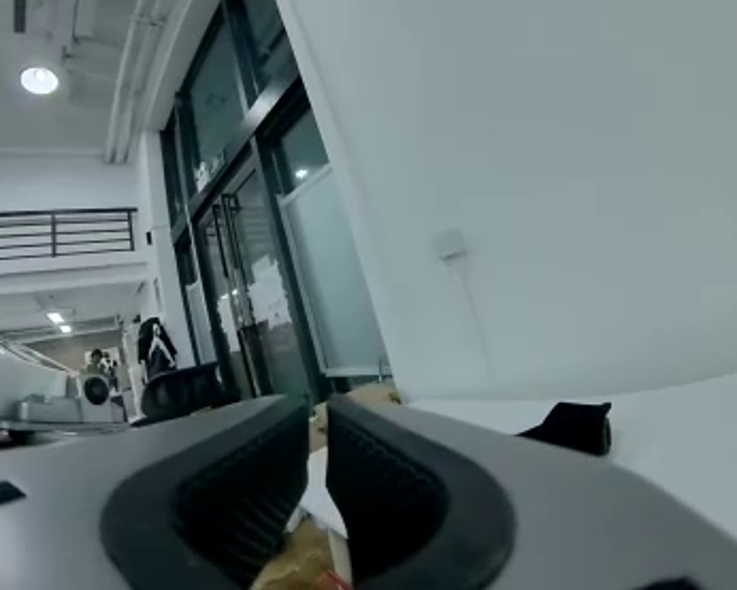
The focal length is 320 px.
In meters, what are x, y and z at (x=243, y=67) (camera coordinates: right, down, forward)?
(-1.059, -2.000, 2.251)

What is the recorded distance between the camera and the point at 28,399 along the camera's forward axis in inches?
4.43

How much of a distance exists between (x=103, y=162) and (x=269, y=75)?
13.511 feet

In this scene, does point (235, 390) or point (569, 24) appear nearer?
point (569, 24)

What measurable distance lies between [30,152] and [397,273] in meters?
6.239

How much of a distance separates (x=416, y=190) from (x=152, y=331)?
391.6 cm

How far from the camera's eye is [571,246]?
794 mm

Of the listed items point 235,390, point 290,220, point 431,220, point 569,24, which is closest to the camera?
point 569,24

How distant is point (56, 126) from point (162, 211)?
2.504 m

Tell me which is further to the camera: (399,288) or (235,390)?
(235,390)

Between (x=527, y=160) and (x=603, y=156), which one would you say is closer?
(x=603, y=156)

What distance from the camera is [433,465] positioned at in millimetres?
77

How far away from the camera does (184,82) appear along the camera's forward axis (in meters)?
3.312

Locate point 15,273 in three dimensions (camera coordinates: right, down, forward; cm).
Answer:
(-494.1, -5.8, 298.1)

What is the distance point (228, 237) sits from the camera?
107.74 inches

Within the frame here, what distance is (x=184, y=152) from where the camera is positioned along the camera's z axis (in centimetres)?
335.5

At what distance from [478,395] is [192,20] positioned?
4.346m

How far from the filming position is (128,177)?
426.0 centimetres

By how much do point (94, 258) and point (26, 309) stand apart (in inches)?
64.33

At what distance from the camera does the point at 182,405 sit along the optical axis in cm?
106.5

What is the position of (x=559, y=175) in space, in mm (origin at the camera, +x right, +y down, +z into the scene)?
(516, -295, 775)

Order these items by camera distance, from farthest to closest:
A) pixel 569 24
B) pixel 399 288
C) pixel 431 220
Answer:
pixel 399 288
pixel 431 220
pixel 569 24

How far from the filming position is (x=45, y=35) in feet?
6.111
